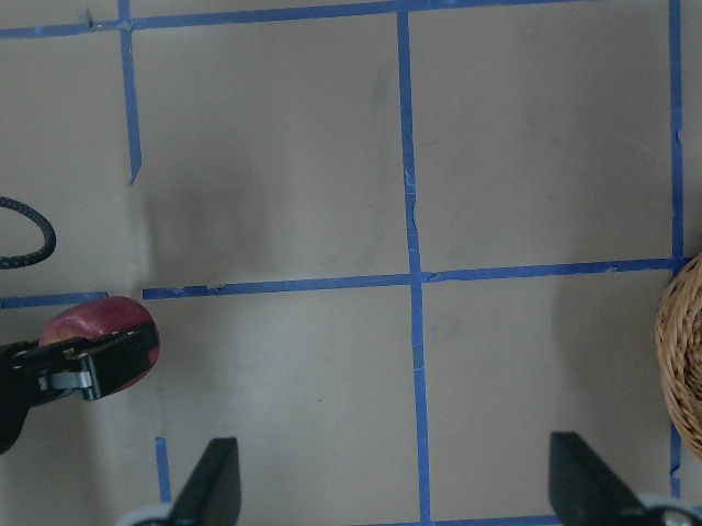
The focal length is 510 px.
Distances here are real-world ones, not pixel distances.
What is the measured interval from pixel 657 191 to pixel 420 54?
243 mm

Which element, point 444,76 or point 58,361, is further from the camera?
point 444,76

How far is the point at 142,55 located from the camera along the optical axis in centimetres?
44.6

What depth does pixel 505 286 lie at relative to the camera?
0.463m

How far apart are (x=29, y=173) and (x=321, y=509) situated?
41.1cm

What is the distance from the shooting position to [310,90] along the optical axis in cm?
44.8

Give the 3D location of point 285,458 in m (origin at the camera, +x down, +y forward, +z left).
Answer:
(0.185, 0.481, 0.064)

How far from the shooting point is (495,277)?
462 mm

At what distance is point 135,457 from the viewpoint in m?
0.482

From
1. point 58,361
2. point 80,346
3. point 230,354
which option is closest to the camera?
point 58,361

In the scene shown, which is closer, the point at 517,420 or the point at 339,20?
the point at 339,20

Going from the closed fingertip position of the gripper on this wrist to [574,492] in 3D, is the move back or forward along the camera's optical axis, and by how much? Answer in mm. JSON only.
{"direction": "back", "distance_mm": 31}

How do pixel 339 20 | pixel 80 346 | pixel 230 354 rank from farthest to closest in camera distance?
pixel 230 354, pixel 339 20, pixel 80 346

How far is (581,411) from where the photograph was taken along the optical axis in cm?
47.4

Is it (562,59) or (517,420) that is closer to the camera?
(562,59)

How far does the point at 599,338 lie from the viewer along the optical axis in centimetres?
46.7

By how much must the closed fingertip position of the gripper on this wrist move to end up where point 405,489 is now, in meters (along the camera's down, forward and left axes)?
(0.157, 0.323, -0.037)

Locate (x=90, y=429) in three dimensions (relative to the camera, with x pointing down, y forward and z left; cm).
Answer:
(15.7, 48.0, 24.8)

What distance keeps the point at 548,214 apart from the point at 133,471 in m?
0.455

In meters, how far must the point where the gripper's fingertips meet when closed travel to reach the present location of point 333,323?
0.309

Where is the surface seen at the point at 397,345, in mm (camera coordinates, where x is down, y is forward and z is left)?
(76, 469, -41)

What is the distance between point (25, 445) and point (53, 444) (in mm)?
27

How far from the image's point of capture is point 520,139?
17.74 inches

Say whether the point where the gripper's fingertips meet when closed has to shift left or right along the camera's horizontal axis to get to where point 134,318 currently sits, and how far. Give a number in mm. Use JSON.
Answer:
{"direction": "left", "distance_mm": 186}

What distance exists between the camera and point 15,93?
0.450m

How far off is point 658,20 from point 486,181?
202mm

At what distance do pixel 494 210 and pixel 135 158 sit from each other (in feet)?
1.062
